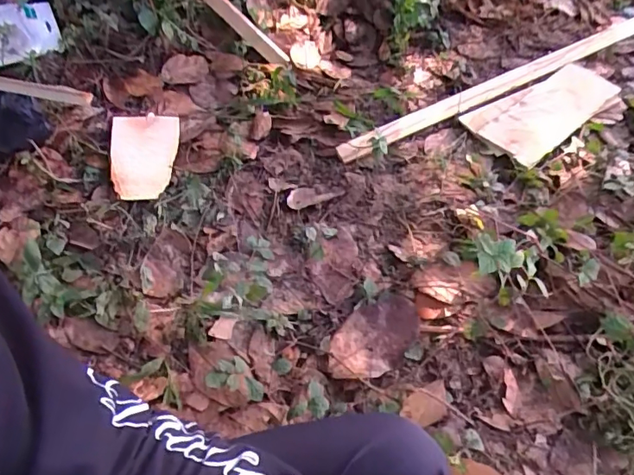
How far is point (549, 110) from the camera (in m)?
1.022
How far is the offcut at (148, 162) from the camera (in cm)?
94.1
